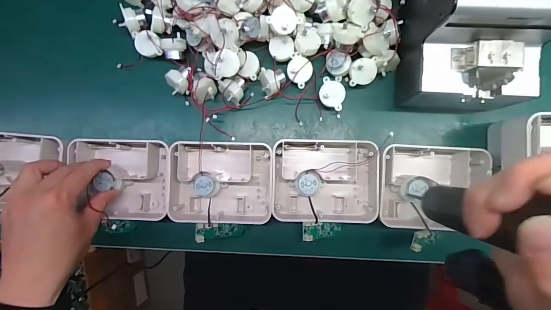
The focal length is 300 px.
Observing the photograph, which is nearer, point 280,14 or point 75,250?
point 75,250

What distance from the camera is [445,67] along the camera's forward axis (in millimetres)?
327

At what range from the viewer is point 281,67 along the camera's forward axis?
1.287 ft

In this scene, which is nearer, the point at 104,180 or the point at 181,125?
the point at 104,180

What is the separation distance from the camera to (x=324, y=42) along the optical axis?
38.9 cm

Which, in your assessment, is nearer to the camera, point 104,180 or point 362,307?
point 104,180

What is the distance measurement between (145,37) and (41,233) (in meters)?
0.252

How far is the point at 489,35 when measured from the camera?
0.325 meters

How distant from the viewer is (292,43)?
1.275 feet

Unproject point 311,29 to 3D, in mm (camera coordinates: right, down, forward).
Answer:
(46, -160, 390)

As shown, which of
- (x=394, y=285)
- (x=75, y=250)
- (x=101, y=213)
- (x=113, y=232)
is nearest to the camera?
(x=75, y=250)

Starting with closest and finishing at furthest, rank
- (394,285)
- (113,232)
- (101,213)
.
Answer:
(101,213) → (113,232) → (394,285)

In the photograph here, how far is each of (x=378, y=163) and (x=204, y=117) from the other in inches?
8.56

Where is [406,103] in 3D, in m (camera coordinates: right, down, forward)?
(0.157, -0.062, 0.365)

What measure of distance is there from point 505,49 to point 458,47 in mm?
42

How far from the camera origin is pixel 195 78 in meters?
0.394

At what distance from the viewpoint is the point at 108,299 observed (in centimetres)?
92.6

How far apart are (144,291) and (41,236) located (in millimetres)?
872

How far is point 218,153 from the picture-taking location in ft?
1.319

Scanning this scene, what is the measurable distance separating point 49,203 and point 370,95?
0.384 meters

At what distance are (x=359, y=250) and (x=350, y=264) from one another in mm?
89

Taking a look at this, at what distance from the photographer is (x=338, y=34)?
1.206ft

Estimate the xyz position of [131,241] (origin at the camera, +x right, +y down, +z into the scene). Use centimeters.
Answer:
(-19.2, 11.5, 40.6)
